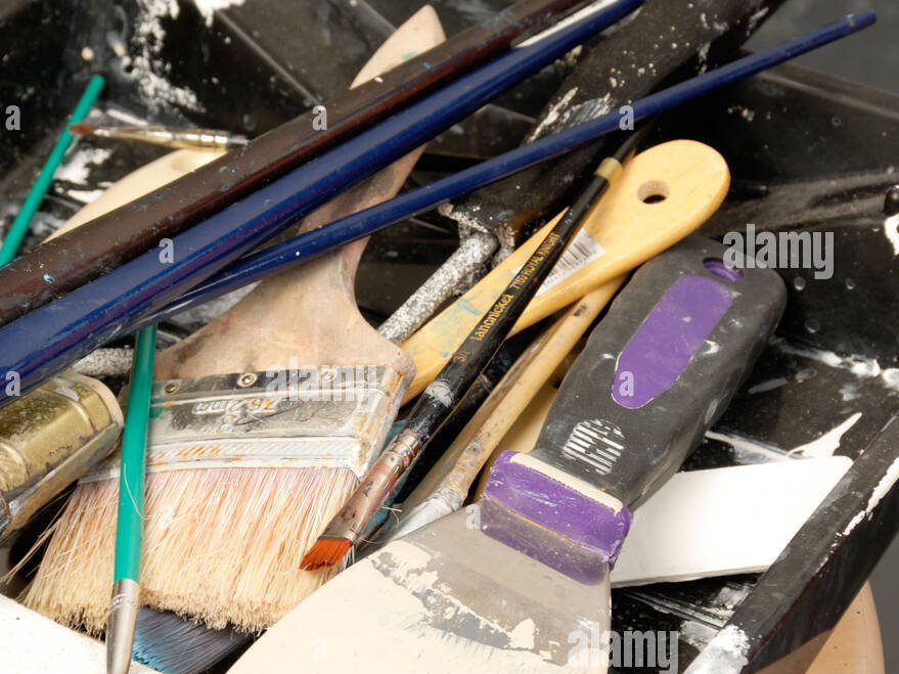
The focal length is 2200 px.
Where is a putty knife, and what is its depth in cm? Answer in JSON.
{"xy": [511, 573], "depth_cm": 58.1}
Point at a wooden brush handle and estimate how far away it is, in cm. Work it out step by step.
Location: (315, 283)
Endpoints: (256, 369), (440, 24)
Size in pixels = √((440 − 256)² + (369 − 24)²) = 391 px
True size ≈ 11.7 cm
Depth = focal length × true size / size in pixels = 2200 × 11.7 / 391 = 65.8 cm
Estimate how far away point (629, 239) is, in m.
0.676
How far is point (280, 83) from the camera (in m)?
0.781
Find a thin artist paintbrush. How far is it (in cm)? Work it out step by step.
Location: (502, 166)
Endpoints: (135, 325), (874, 16)
Size in pixels = √((874 − 135)² + (325 − 16)²) = 801 px
True size ≈ 24.9 cm
Depth = focal length × true size / size in pixels = 2200 × 24.9 / 801 = 68.4 cm
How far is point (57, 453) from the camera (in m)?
0.605
